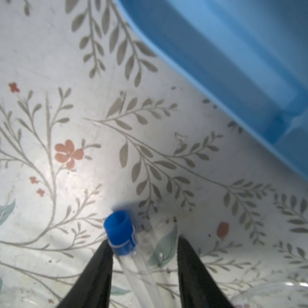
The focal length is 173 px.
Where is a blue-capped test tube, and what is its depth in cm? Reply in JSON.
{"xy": [121, 234], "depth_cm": 8.3}
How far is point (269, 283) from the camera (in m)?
0.10
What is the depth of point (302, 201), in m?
0.08
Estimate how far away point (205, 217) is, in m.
0.09
